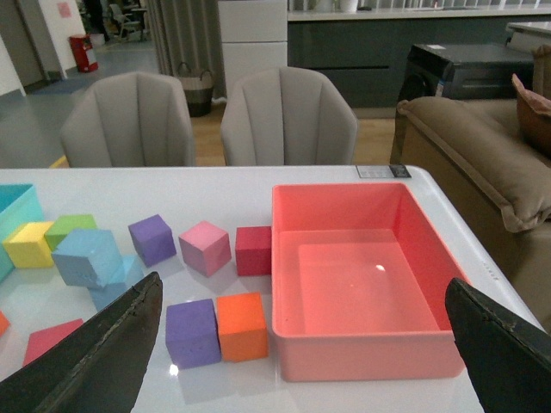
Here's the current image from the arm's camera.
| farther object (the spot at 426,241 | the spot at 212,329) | The spot at 426,241 |
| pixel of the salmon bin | 366,356 |
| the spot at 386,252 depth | 62.7 cm |
